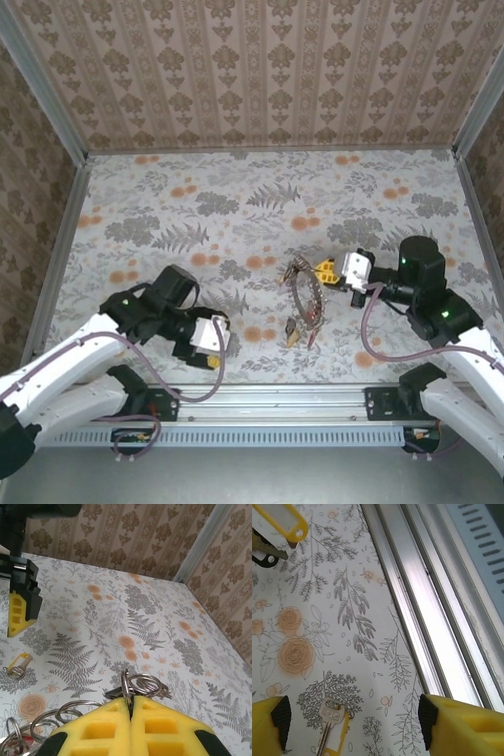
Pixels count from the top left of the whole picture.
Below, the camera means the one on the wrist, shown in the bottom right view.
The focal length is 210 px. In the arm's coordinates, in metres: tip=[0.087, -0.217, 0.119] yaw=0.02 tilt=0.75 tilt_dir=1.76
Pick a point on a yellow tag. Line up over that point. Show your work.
Yellow tag: pixel (335, 739)
Where the gripper would land: (371, 697)
Gap right in the image ≈ -0.035 m
Gap up in the image ≈ -0.037 m
Image right, in the arm's axes = (cos(yaw), sin(yaw)) = (cos(0.02), sin(0.02)) = (1.000, 0.020)
Image up, in the arm's axes = (-sin(yaw), cos(yaw)) = (-0.020, 1.000)
Move = gap right × image right + gap up × image up = -0.035 × (1.000, 0.020) + (-0.037) × (-0.020, 1.000) = (-0.034, -0.038) m
Target = tip + move = (0.087, -0.217) + (-0.034, -0.038) = (0.053, -0.255) m
Distance to move = √((-0.034)² + (-0.038)²) = 0.051 m
Lined up to begin with (within 0.02 m)? 0.051 ≥ 0.02, so no
